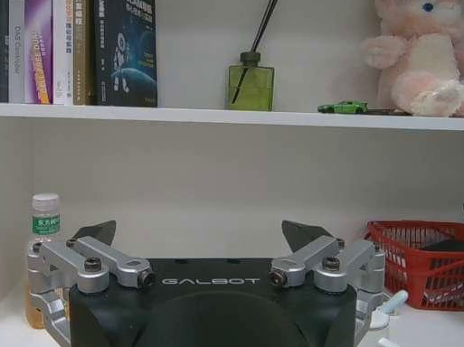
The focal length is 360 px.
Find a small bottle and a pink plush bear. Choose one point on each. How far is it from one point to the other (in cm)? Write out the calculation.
Small bottle: at (250, 81), depth ~ 70.5 cm
Pink plush bear: at (418, 54), depth ~ 63.9 cm
Gap across the image ~ 29.4 cm
Depth gap = 70.5 - 63.9 = 6.6 cm
Total distance = sqrt(gap across the image**2 + depth gap**2) = sqrt(29.4**2 + 6.6**2) = 30.1 cm
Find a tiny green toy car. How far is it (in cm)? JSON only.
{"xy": [347, 107], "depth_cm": 55.2}
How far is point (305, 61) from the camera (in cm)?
74.3
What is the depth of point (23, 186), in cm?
70.8
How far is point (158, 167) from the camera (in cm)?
75.6
